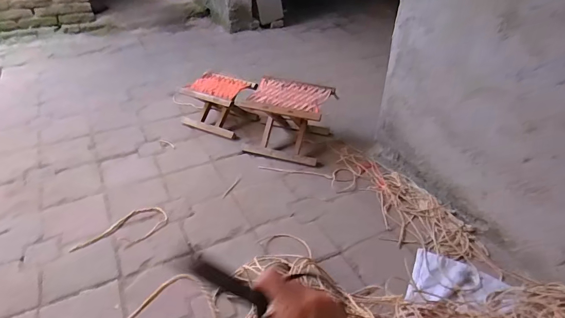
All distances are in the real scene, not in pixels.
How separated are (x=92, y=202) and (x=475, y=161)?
1288 mm

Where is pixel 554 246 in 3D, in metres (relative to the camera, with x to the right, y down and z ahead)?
(0.753, 0.241, 1.040)

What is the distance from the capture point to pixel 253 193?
1.38m

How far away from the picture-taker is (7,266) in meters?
1.10

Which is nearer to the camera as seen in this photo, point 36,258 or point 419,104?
point 36,258

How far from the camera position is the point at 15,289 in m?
1.03

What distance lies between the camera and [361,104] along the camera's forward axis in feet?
7.18

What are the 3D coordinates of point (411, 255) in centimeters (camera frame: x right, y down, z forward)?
(40.5, 30.3, 117.8)

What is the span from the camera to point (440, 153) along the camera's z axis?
4.304ft

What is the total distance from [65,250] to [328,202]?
0.86 meters

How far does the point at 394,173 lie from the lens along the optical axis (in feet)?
4.90

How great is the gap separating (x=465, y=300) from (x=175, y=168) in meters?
1.09

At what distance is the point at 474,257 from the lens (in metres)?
1.20

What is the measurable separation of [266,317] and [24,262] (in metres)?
1.08

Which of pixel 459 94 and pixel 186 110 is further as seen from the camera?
pixel 186 110

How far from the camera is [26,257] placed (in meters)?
1.13

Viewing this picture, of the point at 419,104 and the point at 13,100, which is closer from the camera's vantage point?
the point at 419,104

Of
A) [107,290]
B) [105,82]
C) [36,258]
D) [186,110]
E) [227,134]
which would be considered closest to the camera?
[107,290]

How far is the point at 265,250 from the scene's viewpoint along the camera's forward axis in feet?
3.80

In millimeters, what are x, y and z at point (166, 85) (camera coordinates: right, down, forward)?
(-648, -412, 2102)

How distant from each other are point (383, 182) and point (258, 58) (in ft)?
5.04

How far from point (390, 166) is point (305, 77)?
1.14 metres

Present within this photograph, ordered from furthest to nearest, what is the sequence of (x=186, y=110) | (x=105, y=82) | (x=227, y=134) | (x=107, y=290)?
(x=105, y=82), (x=186, y=110), (x=227, y=134), (x=107, y=290)
